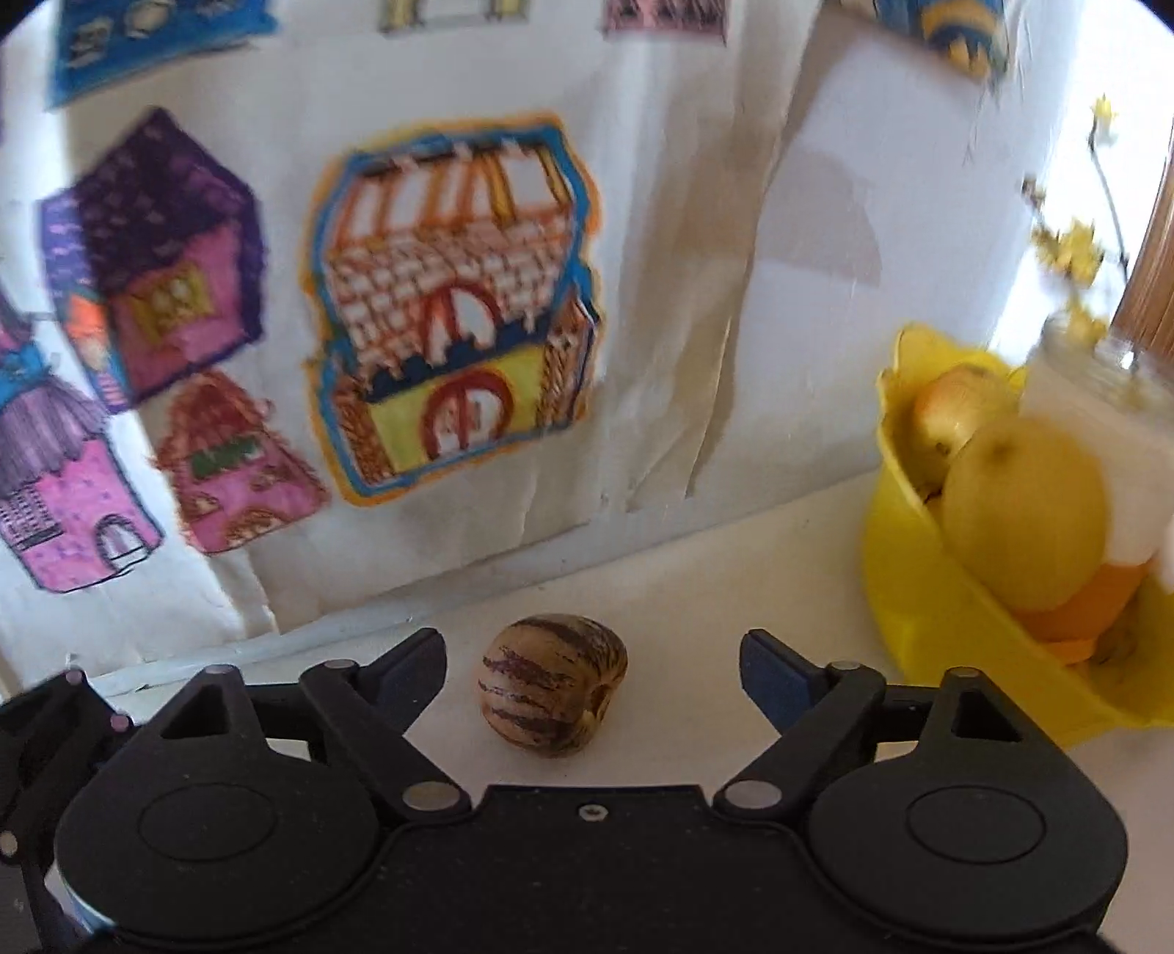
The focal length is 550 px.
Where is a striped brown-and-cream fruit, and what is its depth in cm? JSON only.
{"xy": [555, 683], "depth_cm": 16.2}
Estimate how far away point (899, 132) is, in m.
0.141
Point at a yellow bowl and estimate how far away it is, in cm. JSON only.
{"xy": [918, 588], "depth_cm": 16.8}
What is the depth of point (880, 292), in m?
0.196
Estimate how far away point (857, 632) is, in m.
0.221
